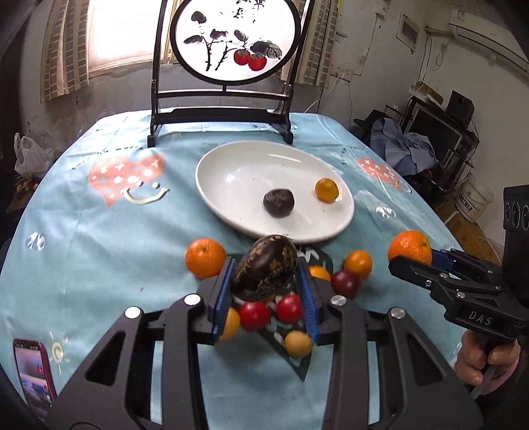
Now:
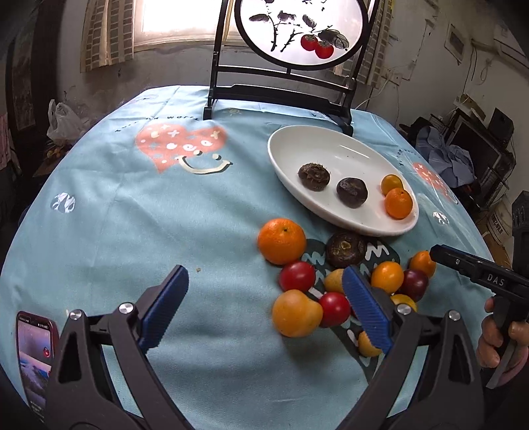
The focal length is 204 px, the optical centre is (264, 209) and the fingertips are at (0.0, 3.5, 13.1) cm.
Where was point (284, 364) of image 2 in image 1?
[216, 365]
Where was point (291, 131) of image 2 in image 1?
[222, 150]
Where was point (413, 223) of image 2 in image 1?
[346, 224]
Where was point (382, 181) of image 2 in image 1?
[315, 185]
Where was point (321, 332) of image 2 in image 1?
[247, 336]
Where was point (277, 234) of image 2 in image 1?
[197, 254]
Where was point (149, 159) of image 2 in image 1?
[100, 194]
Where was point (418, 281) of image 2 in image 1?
[348, 283]
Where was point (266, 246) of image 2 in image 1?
[190, 264]
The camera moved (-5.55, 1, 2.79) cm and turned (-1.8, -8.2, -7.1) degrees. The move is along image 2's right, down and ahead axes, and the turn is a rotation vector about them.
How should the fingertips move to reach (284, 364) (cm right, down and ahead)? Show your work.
In image 1: (216, 365)
Lens distortion: too large to triangulate
Estimated depth ≈ 12.5 cm
Right of the camera ≈ 1.6 cm
Down from the camera ≈ 12.1 cm
From the fingertips = (right, down, depth) - fingertips = (1.6, 12.1, 12.5) - (0.0, 3.5, 13.1) = (1.6, 8.6, -0.6) cm
Would closing now pinch that exact spot? no
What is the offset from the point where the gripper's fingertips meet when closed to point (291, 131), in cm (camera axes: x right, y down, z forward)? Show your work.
In image 1: (222, 150)
Lens distortion: too large to triangulate
Estimated depth ≈ 32.8 cm
Right of the camera ≈ 4.5 cm
Down from the camera ≈ -13.4 cm
From the fingertips = (right, down, depth) - fingertips = (4.5, -13.4, 32.8) - (0.0, 3.5, 13.1) = (4.5, -16.9, 19.7) cm
Would closing now pinch that exact spot? no
